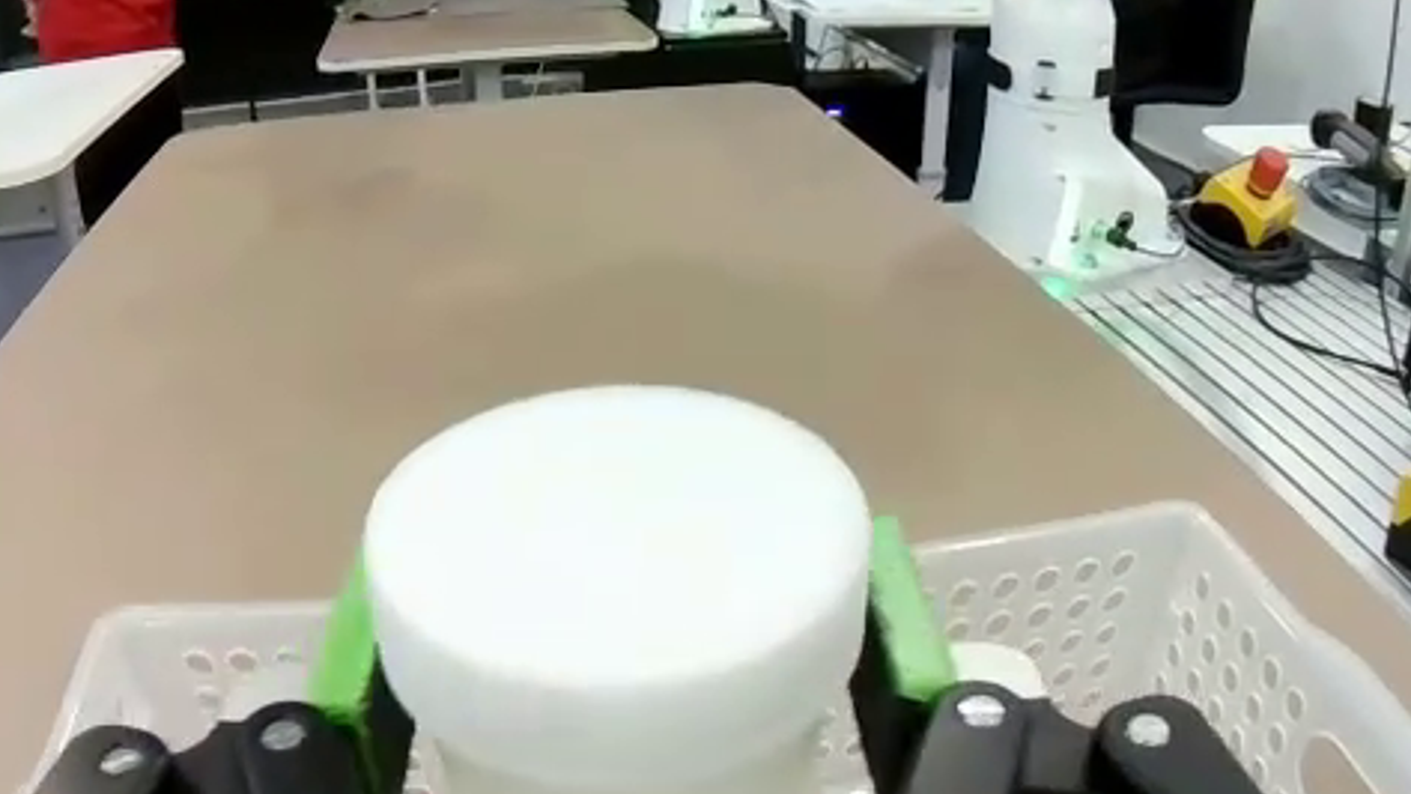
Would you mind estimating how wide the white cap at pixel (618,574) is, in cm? ~4.8 cm.
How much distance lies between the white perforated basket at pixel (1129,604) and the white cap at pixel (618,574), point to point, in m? ~0.218 m.
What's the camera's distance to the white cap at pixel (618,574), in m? ~0.101 m.
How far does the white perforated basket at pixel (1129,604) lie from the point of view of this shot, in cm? ~26.1 cm.
